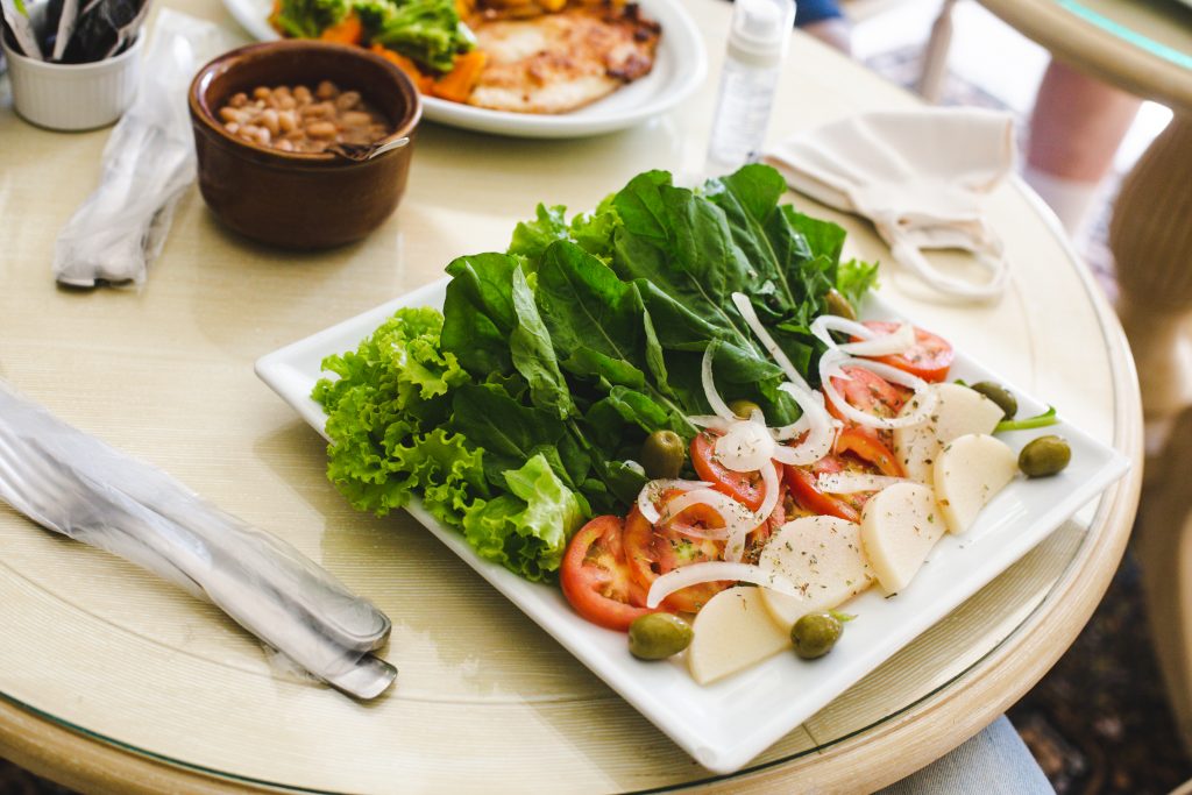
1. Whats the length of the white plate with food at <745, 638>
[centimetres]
33.1 centimeters
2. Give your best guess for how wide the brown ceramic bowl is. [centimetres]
11.0 centimeters
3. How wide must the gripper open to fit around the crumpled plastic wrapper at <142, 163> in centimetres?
4.9 centimeters
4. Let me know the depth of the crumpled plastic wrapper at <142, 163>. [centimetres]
94.1 centimeters
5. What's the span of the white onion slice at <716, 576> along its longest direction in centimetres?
5.7 centimeters
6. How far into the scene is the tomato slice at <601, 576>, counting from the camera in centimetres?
72.3 centimeters
